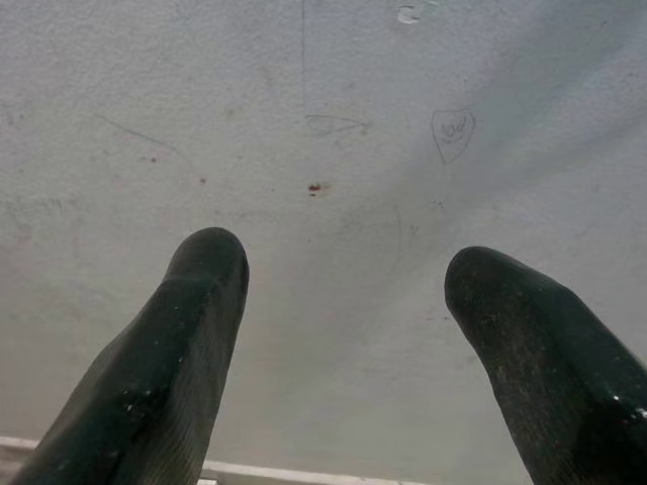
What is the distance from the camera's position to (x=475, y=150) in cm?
30.8

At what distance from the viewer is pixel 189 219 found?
0.375 m

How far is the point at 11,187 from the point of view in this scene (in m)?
0.373

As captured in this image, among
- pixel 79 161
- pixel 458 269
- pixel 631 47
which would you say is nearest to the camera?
pixel 458 269

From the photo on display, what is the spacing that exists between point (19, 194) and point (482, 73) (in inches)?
16.07

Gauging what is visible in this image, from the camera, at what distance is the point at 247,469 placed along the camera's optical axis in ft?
2.275

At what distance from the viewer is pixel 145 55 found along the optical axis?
0.286 m

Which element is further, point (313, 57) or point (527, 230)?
point (527, 230)

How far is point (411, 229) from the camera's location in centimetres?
35.9

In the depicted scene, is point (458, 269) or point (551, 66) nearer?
point (458, 269)

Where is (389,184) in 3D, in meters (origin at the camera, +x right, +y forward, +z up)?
(0.050, 0.333, 0.047)

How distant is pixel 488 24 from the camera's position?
25.6cm

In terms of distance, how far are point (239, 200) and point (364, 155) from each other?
116 millimetres

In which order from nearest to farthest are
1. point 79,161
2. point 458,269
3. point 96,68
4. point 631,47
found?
point 458,269
point 631,47
point 96,68
point 79,161

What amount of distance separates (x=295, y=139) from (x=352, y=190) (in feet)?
0.205

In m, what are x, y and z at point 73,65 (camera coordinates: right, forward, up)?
(-0.185, 0.295, 0.129)

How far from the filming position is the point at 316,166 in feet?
1.080

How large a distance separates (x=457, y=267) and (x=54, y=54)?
12.92 inches

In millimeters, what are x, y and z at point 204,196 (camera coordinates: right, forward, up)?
(-107, 358, 40)

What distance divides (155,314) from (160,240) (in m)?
0.354

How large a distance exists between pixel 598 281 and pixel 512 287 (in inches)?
14.35

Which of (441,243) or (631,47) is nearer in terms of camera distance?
(631,47)

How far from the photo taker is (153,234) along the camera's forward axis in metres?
0.391
